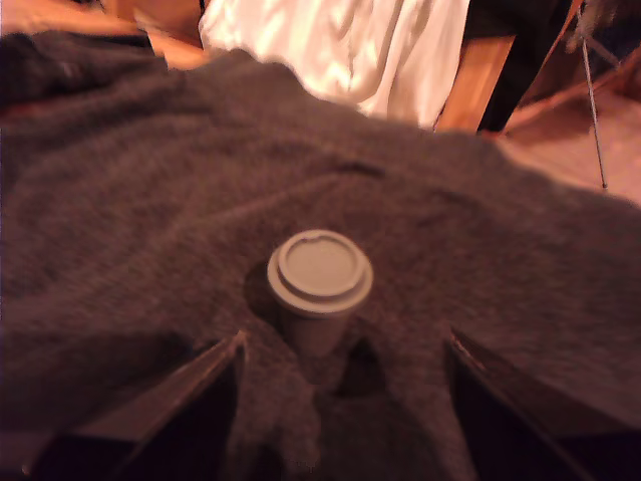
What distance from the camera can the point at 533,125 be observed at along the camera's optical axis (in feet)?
6.418

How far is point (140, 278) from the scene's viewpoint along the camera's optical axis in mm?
187

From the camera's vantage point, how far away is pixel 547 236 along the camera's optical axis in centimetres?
22.6

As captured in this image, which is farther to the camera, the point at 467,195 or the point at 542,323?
the point at 467,195

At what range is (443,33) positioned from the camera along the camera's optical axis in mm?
385

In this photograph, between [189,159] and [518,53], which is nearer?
[189,159]

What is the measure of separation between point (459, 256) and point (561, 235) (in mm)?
58

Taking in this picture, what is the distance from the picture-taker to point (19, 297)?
178 millimetres

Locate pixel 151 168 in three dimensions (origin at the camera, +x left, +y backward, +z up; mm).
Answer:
(91, -248, 39)

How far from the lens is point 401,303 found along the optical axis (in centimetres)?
19.1

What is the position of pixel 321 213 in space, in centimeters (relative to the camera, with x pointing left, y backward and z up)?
(-0.1, -22.4, 1.3)

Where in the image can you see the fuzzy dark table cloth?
(130,200)

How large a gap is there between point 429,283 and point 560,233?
0.267 feet

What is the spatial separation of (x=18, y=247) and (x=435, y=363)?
0.596 ft

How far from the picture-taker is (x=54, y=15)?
437 millimetres

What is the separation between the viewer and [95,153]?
0.255 m

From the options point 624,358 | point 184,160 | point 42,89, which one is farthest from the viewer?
point 42,89

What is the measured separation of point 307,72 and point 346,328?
0.398 metres
